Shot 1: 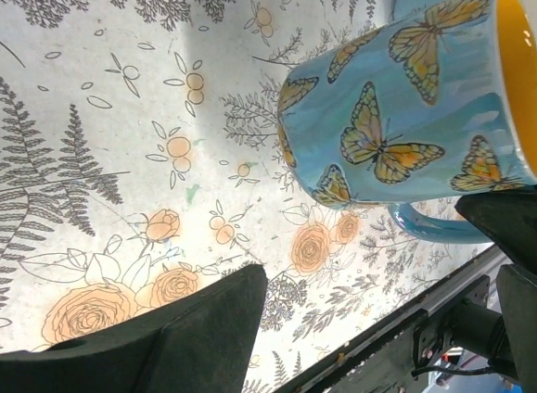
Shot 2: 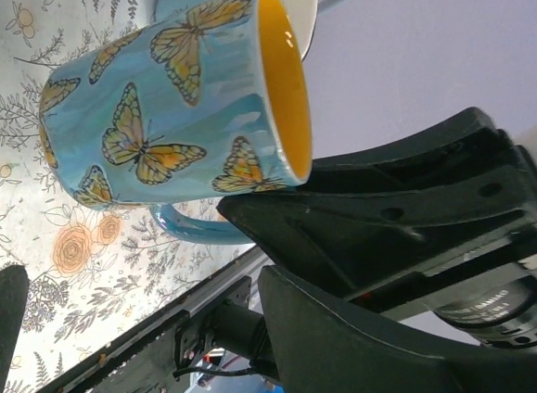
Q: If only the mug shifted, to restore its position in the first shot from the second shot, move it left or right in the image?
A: right
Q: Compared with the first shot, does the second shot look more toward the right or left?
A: right
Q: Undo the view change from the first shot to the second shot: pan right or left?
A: left
